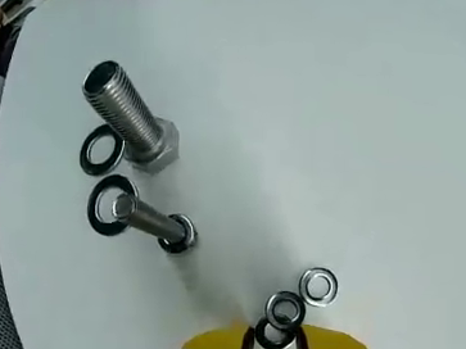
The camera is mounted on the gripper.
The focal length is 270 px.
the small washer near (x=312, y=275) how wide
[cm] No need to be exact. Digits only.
2
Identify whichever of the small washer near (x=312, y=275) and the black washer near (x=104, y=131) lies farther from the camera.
black washer
